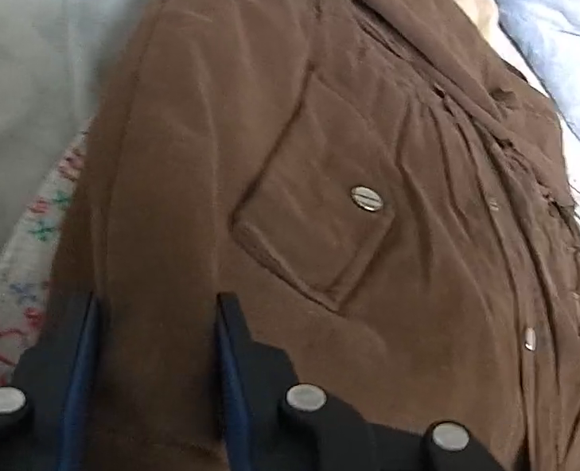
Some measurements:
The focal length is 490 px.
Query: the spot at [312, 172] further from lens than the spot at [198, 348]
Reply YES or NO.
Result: YES
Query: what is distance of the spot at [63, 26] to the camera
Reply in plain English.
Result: Roughly 17.5 cm from the viewpoint.
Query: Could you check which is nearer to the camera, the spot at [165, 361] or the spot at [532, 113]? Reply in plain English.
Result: The spot at [165, 361].
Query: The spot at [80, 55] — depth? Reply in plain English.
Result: The spot at [80, 55] sits about 17.6 cm away.
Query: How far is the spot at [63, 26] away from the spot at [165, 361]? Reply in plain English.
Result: They're about 14.8 cm apart.
